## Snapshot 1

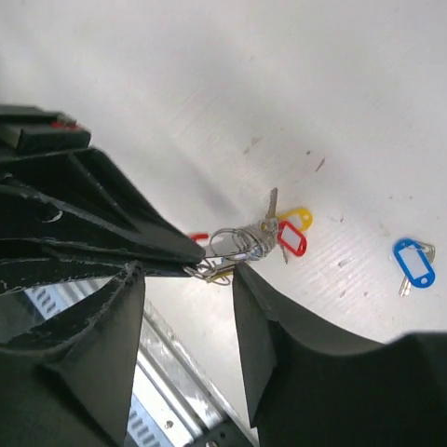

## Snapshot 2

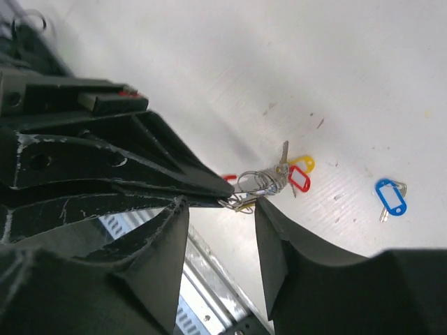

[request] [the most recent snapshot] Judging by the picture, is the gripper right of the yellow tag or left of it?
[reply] left
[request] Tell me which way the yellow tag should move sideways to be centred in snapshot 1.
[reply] left
